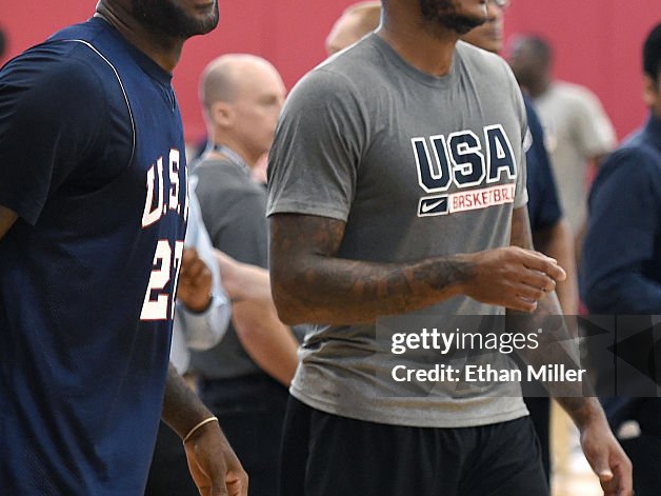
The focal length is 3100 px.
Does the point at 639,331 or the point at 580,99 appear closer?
the point at 639,331

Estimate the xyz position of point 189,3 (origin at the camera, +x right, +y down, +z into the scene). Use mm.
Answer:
(-259, -450, 5708)

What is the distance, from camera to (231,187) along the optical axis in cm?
957

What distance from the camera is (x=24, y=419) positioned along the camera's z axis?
5.27m

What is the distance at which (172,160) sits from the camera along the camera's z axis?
18.6 feet

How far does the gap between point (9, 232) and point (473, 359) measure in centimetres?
178

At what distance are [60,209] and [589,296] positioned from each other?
3.71m

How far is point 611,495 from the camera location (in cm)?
698

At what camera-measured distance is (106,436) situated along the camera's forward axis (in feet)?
17.8

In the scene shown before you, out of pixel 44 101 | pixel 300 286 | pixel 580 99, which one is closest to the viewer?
pixel 44 101

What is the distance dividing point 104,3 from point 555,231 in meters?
3.92

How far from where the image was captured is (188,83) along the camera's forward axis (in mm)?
23444

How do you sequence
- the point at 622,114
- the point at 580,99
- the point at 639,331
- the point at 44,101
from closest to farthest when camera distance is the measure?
the point at 44,101 → the point at 639,331 → the point at 580,99 → the point at 622,114

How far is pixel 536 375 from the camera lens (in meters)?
7.35

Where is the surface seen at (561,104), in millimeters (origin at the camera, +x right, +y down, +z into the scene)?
(1594, -988, 21450)

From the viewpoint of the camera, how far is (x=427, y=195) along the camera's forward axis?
6.58 m

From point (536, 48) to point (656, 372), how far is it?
12.5 m

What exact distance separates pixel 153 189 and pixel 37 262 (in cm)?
31

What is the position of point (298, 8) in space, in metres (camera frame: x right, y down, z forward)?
(-0.25, -1.84, 23.88)

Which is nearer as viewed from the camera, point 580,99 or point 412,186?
point 412,186

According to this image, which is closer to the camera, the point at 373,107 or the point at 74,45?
the point at 74,45

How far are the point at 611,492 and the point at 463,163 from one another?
0.86 metres

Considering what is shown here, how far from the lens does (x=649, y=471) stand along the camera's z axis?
8664 millimetres
